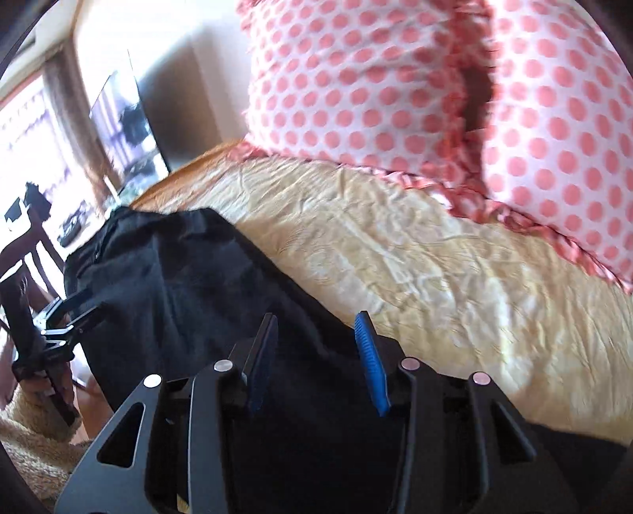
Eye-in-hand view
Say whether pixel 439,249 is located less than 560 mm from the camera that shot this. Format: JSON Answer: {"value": true}
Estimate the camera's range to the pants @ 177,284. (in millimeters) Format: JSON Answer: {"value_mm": 252}
